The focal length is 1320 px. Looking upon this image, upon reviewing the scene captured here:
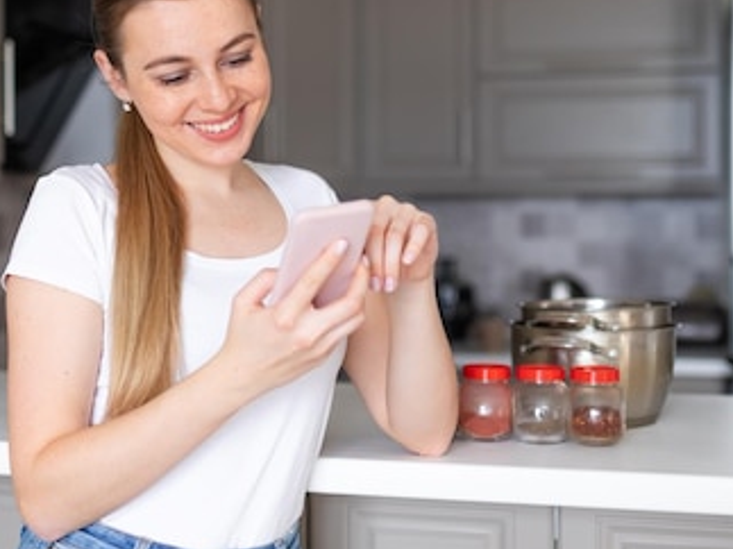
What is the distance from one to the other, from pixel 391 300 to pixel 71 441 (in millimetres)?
381

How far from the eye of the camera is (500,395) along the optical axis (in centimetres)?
169

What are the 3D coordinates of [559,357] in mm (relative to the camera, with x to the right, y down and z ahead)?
(249, 107, 1735)

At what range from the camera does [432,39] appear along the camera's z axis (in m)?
4.44

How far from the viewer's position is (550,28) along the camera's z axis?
14.3 feet

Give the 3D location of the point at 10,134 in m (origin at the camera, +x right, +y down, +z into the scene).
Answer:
(-0.86, -0.33, 3.12)

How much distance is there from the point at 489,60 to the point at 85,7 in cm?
155

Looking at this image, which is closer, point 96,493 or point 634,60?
point 96,493

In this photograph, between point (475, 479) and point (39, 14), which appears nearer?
point (475, 479)

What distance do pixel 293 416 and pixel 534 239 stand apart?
11.2 feet

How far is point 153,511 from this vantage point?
1.30 meters

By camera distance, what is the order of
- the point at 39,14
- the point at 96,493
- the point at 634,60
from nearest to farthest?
the point at 96,493 < the point at 39,14 < the point at 634,60

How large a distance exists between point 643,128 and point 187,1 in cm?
322

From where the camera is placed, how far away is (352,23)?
4.52 m

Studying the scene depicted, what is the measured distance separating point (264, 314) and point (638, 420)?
0.81 meters

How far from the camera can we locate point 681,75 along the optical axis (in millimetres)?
4265

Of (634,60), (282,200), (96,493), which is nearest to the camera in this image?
(96,493)

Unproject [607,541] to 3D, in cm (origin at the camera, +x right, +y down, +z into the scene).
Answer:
(28, 31, 157)

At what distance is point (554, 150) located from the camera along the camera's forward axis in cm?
435

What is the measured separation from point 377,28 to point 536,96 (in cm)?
60

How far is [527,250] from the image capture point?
4.71 metres

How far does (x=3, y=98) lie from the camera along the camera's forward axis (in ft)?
9.86
